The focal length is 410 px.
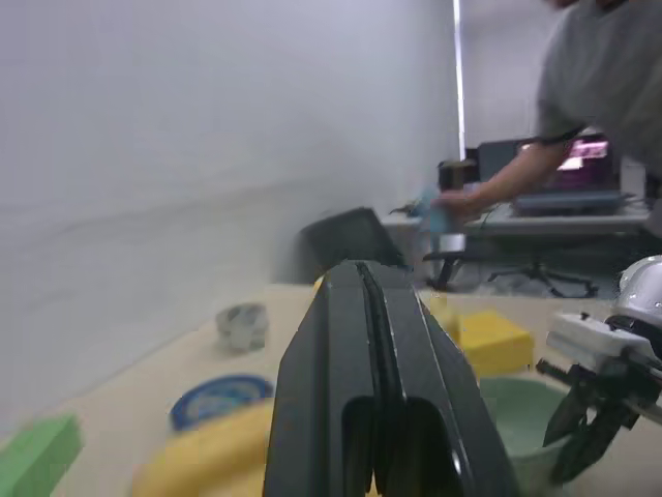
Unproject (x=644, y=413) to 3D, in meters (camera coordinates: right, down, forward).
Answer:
(0.222, 0.117, 0.284)

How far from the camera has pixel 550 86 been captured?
0.788 metres

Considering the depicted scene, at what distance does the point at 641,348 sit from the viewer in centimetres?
28.4

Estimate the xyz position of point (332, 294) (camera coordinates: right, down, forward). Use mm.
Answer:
(0, 8, 75)

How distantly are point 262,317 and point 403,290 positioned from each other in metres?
0.670

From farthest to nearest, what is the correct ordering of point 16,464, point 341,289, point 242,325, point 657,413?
point 242,325 → point 16,464 → point 657,413 → point 341,289

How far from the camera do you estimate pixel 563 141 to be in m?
0.833

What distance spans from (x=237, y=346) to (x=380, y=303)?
0.662m

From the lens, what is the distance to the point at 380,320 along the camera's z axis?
0.071 metres

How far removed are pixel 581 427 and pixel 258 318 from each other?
51.4 centimetres

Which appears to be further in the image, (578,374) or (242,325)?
(242,325)

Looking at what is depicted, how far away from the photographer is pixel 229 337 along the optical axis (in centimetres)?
69.7

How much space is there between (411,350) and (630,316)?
1.088 feet

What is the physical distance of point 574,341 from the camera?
31.4 centimetres

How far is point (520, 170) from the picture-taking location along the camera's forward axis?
0.844 meters

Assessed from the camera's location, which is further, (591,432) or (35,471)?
(35,471)

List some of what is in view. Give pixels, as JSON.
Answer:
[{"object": "person", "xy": [579, 92]}]

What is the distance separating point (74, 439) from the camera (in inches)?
19.90
